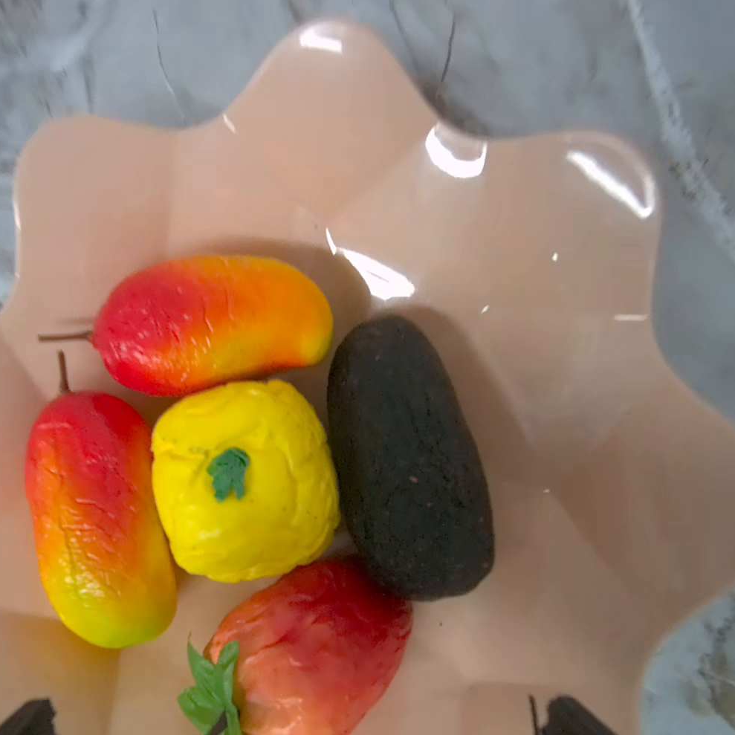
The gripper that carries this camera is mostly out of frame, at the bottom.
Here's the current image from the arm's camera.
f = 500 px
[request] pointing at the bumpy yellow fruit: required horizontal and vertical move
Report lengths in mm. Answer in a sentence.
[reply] You point straight at the bumpy yellow fruit after moving 18 mm left and 13 mm up.
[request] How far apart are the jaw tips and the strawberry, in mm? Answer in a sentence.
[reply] From the fingertips, the distance to the strawberry comes to 50 mm.
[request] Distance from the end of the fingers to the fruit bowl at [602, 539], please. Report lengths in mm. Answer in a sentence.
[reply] The straight-line distance between the gripper tips and the fruit bowl is 119 mm.
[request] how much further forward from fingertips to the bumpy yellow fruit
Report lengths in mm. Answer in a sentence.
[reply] In the pointing direction, the distance still to close between the jaws and the bumpy yellow fruit is 63 mm.
